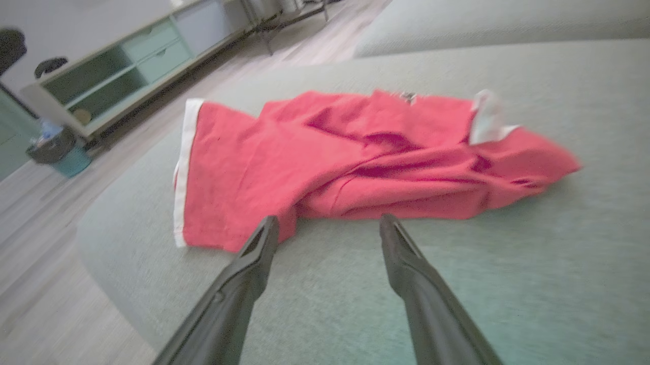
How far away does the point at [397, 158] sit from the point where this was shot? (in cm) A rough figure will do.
17
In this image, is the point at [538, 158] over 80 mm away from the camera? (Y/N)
Y
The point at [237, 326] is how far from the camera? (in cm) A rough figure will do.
7
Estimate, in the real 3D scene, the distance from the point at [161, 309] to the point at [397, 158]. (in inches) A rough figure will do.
9
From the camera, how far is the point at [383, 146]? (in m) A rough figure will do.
0.18
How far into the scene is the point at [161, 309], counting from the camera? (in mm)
223
